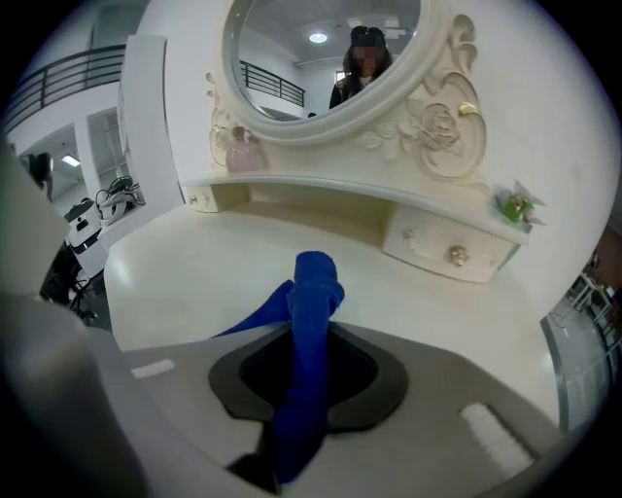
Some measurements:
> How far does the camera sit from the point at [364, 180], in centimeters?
24.7 cm.
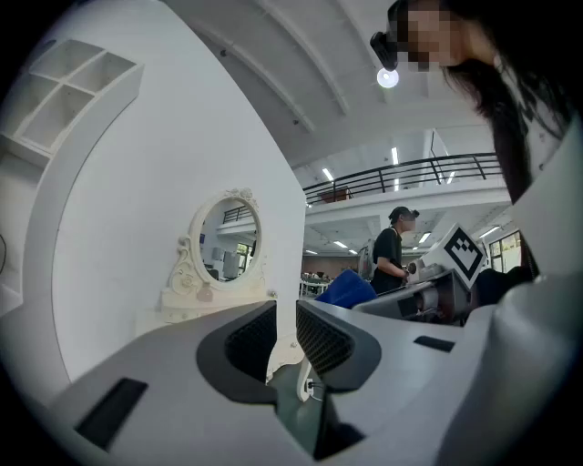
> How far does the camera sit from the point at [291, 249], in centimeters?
139.5 cm.
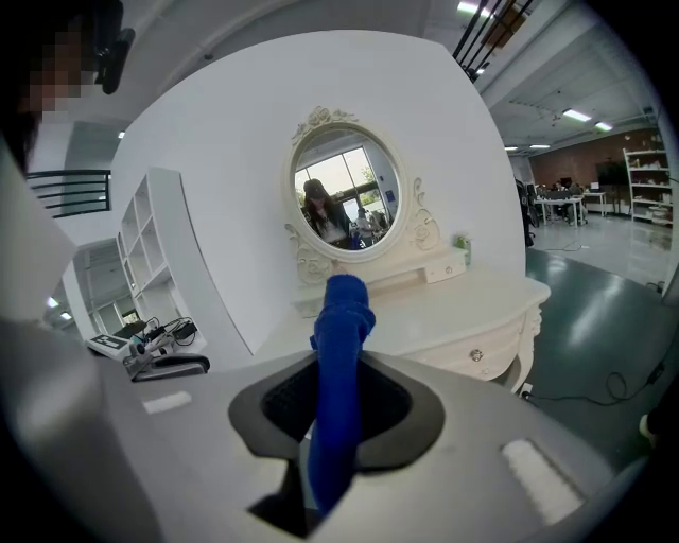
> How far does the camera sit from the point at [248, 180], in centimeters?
69.1 cm.
